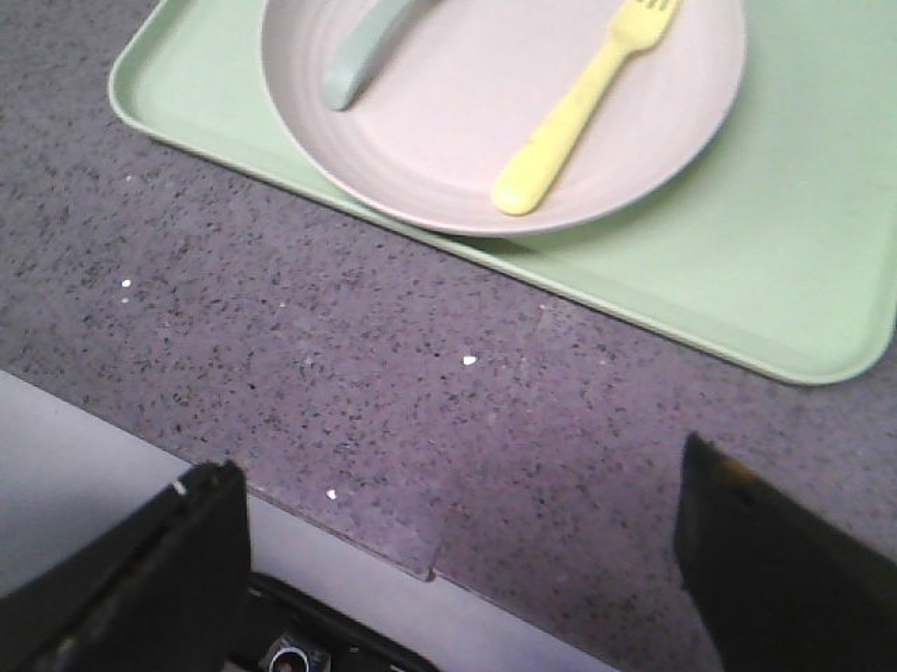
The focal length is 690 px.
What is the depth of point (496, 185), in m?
0.314
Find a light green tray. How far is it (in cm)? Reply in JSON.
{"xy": [758, 259], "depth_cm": 30.4}
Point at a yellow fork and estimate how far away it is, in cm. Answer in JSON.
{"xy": [639, 21], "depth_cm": 35.0}
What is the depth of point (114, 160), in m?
0.349
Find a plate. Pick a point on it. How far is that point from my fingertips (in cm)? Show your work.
Where the fingertips would meet: pixel (461, 508), depth ≈ 11.7 cm
Plate: pixel (471, 77), depth ≈ 35.1 cm
Ahead = object depth - fingertip depth = 35.1 - 11.7 = 23.4 cm
Right of the fingertips ≈ 1.1 cm
Down from the fingertips ≈ -15.5 cm
Distance = √(ahead² + right² + down²) = √(23.4² + 1.1² + (-15.5)²) = 28.1 cm
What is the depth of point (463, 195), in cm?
32.5
